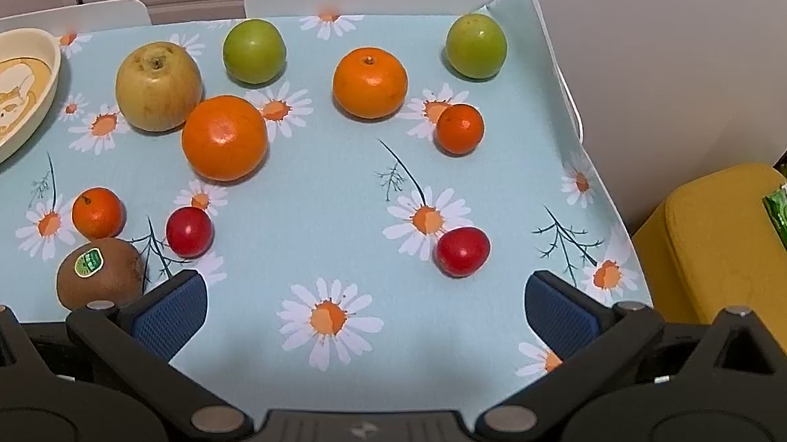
More than 0.12 meters wide: is that true of the orange seen at (223, 137)? -> nope
Which sits closer to the camera, the orange seen at (223, 137) or the kiwi seen at (105, 269), in this frame? Reply in plain English. -> Going with the kiwi.
Which of the red cherry tomato seen at (189, 230) and the big yellow-brown apple seen at (160, 85) is the camera farther from? Reply in plain English. -> The big yellow-brown apple is the farther one.
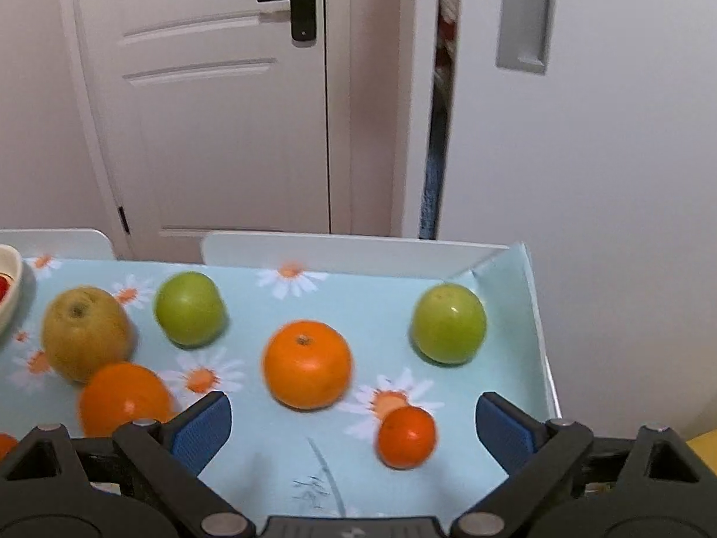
More than 0.11 meters wide: is that true of the green fruit seen at (447, 329)? -> nope
